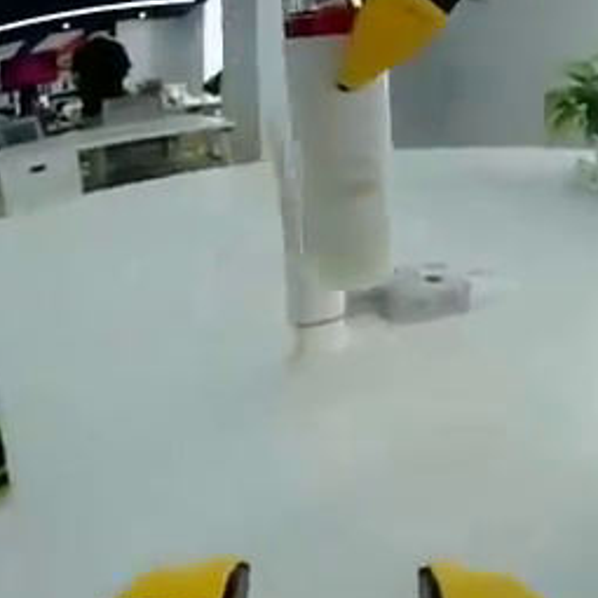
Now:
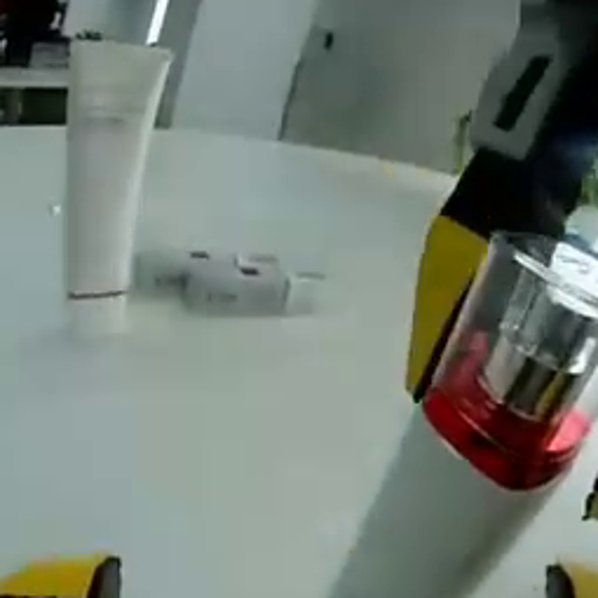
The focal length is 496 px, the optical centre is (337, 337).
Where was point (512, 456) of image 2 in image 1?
moved
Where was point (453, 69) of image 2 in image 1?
[515, 41]
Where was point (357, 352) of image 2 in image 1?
[536, 334]
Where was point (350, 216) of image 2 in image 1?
[479, 211]
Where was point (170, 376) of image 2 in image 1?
[398, 380]
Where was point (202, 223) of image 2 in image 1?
hidden
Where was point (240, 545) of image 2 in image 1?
[504, 500]
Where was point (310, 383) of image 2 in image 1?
[510, 366]
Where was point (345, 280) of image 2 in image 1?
[501, 272]
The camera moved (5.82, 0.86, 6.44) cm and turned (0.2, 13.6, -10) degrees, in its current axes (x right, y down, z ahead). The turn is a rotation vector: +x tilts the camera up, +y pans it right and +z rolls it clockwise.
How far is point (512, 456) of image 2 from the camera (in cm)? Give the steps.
Match in image 1: it moved, so can't triangulate
Depth ≈ 10.4 cm
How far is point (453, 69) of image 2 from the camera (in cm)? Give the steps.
Match in image 1: (515, 41)
Lens distortion: too large to triangulate
Depth ≈ 255.0 cm
